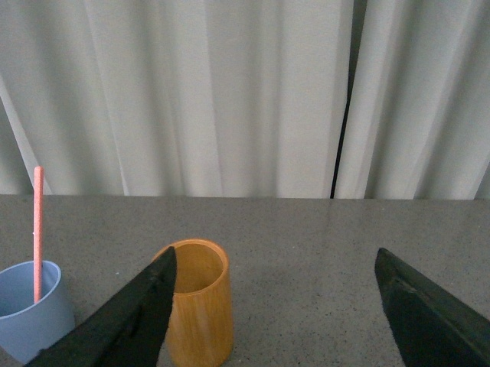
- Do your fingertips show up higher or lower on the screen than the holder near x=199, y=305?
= Higher.
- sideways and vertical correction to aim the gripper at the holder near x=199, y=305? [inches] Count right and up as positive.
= [-2.0, -6.4]
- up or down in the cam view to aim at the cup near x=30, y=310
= down
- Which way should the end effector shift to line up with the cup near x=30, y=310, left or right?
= left
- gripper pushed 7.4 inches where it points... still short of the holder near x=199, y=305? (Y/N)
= N.
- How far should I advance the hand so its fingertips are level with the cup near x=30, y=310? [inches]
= 4.5
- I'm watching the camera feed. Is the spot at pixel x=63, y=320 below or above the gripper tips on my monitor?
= Below.
